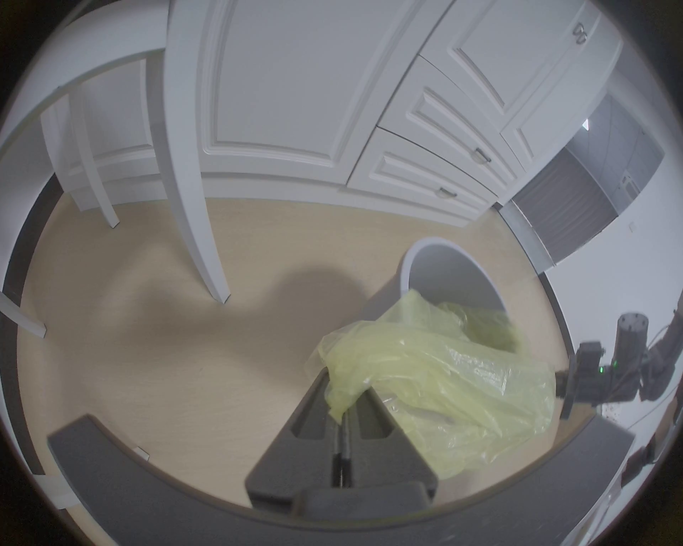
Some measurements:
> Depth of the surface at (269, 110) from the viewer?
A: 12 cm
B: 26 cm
B
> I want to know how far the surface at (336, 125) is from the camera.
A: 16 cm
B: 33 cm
B
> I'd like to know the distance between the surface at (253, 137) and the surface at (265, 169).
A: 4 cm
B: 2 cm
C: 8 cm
C
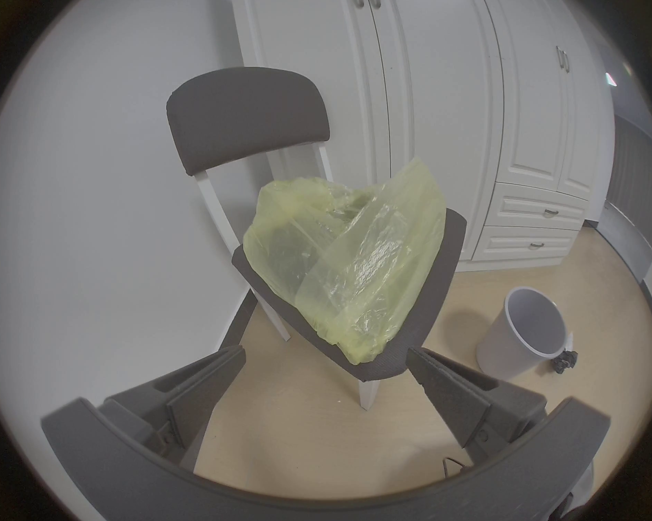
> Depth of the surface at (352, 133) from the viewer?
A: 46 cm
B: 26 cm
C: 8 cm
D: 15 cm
A
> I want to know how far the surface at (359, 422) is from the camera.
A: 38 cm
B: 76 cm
A
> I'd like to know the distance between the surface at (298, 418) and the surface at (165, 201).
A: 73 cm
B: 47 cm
A
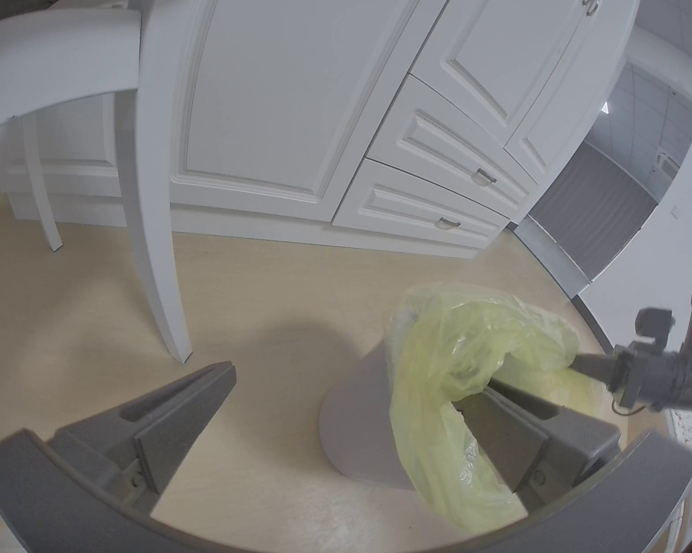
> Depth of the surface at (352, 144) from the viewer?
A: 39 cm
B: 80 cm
A
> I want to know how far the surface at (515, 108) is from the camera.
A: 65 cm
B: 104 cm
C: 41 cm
C
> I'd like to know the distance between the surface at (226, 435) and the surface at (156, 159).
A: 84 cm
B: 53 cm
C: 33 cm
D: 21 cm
C
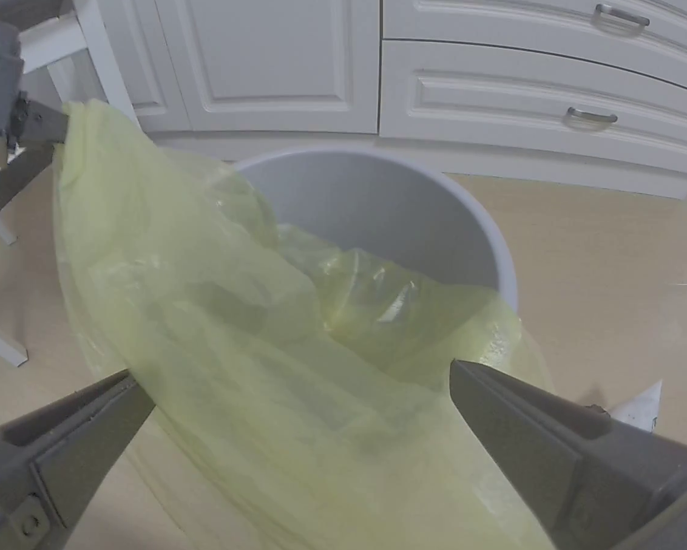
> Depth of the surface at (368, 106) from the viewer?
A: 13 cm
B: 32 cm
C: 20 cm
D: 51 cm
D
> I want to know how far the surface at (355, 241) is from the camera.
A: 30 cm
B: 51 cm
A
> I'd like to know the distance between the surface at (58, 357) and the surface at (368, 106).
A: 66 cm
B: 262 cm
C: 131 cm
A
